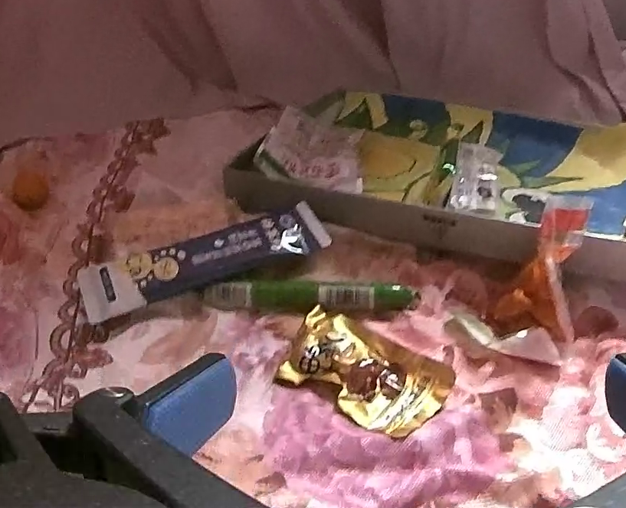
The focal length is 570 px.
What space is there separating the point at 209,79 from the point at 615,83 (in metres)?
0.524

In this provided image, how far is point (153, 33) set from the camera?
688 mm

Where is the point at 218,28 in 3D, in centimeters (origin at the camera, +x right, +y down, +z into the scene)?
(-12.2, -26.9, 65.3)

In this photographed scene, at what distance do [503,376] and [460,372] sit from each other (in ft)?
0.088

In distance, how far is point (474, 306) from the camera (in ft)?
1.259

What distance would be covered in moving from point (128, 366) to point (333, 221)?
193 millimetres

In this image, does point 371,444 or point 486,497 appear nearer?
point 486,497

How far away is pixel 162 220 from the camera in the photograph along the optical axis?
0.424 meters

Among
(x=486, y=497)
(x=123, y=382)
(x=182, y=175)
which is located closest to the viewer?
(x=486, y=497)

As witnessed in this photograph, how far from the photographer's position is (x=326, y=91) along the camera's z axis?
28.01 inches

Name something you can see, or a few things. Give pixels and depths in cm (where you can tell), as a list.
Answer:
- small clear packet (476,183)
- dark blue bar packet (206,264): 38.5 cm
- pink-white packet (318,156): 51.6 cm
- orange packet (535,291): 34.1 cm
- gold packet (364,369): 33.0 cm
- green stick (322,294): 37.6 cm

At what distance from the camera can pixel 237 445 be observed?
0.935ft

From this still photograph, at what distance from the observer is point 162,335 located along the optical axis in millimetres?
357

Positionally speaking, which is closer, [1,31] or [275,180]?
[275,180]

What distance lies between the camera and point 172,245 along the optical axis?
0.389 metres

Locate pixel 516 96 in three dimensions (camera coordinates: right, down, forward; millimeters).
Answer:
(260, -205, 690)

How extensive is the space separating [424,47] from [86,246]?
1.693 ft

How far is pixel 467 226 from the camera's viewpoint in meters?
0.391
